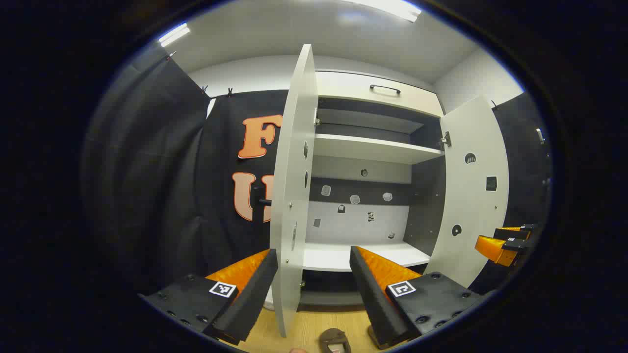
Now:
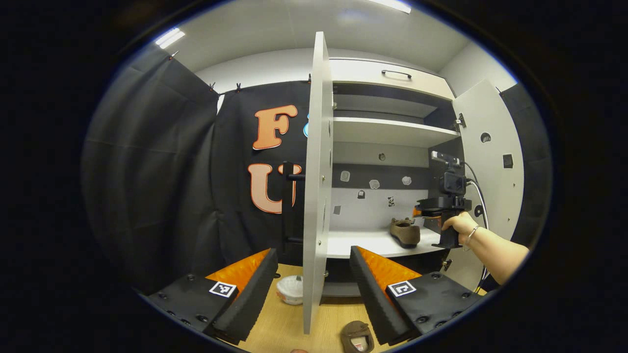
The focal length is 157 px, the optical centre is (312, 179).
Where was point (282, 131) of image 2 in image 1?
[268, 141]
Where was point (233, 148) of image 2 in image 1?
[219, 154]
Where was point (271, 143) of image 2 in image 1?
[256, 152]
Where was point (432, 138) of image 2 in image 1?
[416, 156]
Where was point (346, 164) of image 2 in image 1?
[327, 179]
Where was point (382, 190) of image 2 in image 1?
[363, 205]
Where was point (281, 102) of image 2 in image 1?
[270, 111]
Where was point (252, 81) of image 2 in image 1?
[244, 87]
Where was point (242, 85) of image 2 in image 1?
[234, 90]
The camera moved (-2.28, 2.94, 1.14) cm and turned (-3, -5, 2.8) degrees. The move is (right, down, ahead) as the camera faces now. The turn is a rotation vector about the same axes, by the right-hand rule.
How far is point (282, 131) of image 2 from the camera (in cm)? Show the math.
Match in image 1: (268, 141)
Lens distortion: too large to triangulate
Depth ≈ 91.0 cm
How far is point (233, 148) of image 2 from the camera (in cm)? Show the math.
Match in image 1: (219, 154)
Lens distortion: too large to triangulate
Depth ≈ 93.3 cm
